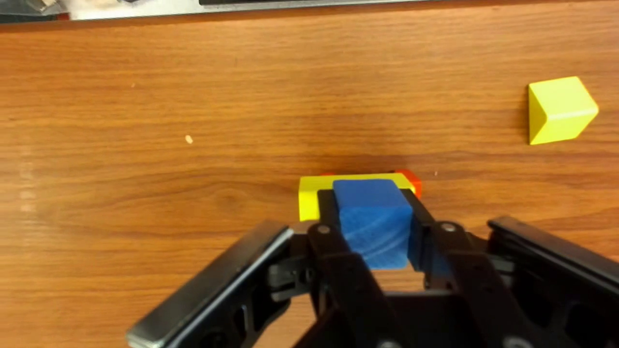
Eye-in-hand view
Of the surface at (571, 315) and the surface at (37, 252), the surface at (37, 252) is lower.
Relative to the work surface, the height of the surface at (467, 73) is 0.0 cm.
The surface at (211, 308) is 15.7 cm above the work surface.
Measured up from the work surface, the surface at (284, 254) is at 12.4 cm.
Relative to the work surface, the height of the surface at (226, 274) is 14.4 cm.
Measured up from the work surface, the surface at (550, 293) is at 13.4 cm.
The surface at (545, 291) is 13.2 cm above the work surface.
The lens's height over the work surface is 23.6 cm.
